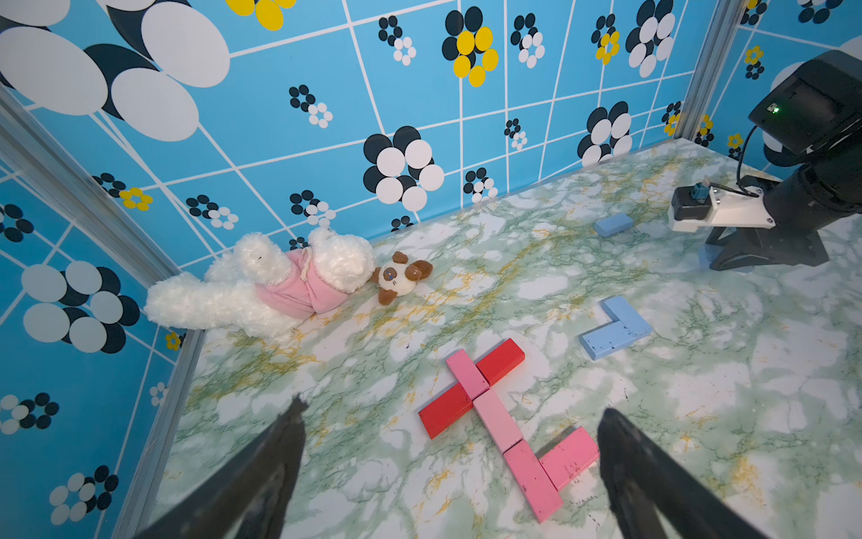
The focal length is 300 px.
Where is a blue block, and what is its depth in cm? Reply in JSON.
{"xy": [615, 223], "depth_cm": 55.4}
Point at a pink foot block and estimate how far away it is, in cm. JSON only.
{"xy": [573, 455], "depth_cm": 31.6}
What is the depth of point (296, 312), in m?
0.45
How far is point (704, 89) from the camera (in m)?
0.73
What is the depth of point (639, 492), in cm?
7.7
